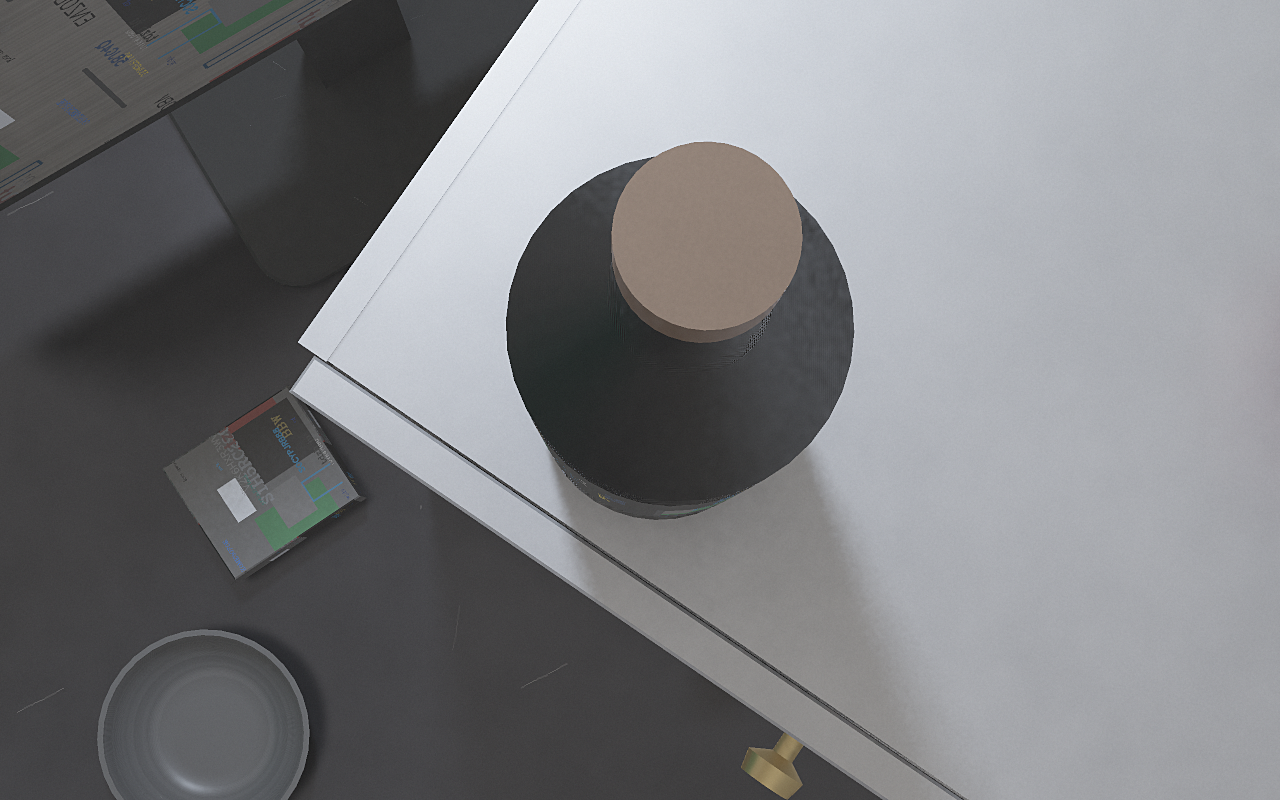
The breadth of the box at column 264, row 483 is about 3.2 inches.
The physical width of the bottle at column 679, row 330 comes out to 2.9 inches.
The distance separating the box at column 264, row 483 and the bowl at column 203, row 722 is roughly 5.3 inches.
